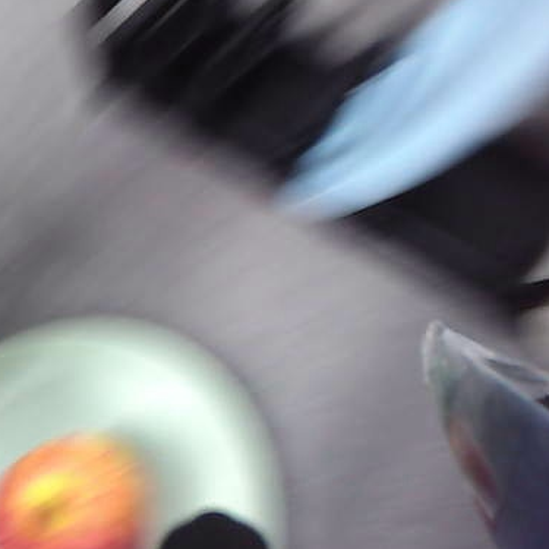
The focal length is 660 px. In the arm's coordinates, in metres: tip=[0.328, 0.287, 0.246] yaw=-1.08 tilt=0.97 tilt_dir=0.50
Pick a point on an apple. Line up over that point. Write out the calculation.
Apple: pixel (63, 502)
Going straight down, the gripper lands at: (206, 529)
Gap right in the image ≈ -0.058 m
Gap up in the image ≈ 0.000 m
Image right, in the arm's axes = (cos(yaw), sin(yaw)) = (cos(-1.08), sin(-1.08)) = (0.471, -0.882)
Image up, in the arm's axes = (-sin(yaw), cos(yaw)) = (0.882, 0.471)
Move = gap right * image right + gap up * image up = -0.058 * (0.471, -0.882) + 0.000 * (0.882, 0.471) = (-0.027, 0.051) m
New position = tip + move = (0.328, 0.287) + (-0.027, 0.051) = (0.301, 0.338) m
Distance to move = sqrt((-0.027)^2 + 0.051^2) = 0.058 m
Lined up before moving (within 0.02 m)? 0.058 >= 0.02, so no
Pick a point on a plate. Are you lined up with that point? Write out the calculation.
Plate: pixel (164, 409)
Going straight down, the gripper lands at: (206, 529)
Gap right in the image ≈ -0.022 m
Gap up in the image ≈ 0.058 m
Image right, in the arm's axes = (cos(yaw), sin(yaw)) = (cos(-1.08), sin(-1.08)) = (0.471, -0.882)
Image up, in the arm's axes = (-sin(yaw), cos(yaw)) = (0.882, 0.471)
Move = gap right * image right + gap up * image up = -0.022 * (0.471, -0.882) + 0.058 * (0.882, 0.471) = (0.041, 0.047) m
New position = tip + move = (0.328, 0.287) + (0.041, 0.047) = (0.369, 0.334) m
Distance to move = sqrt(0.041^2 + 0.047^2) = 0.062 m
Lined up (within 0.02 m)? 0.062 >= 0.02, so no
